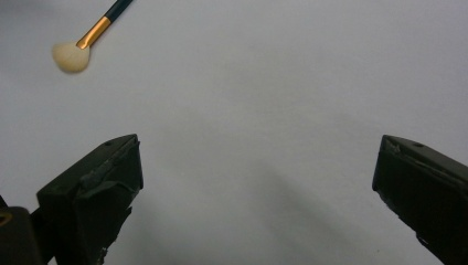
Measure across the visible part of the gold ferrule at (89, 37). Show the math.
Physical size ≈ 3.7 cm
Edges: (79, 48), (109, 18)
Size in pixels = √((109 - 79)² + (48 - 18)²) = 42 px
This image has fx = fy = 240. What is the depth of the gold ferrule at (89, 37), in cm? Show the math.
Distance from the camera = focal length · physical size / size in pixels = 240 · 3.7 / 42 = 21.1 cm
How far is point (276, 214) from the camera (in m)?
0.14
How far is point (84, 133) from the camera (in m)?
0.17
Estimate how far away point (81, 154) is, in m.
0.17
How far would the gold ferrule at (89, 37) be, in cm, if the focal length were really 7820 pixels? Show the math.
Distance from the camera = focal length · physical size / size in pixels = 7820 · 3.7 / 42 = 688.9 cm
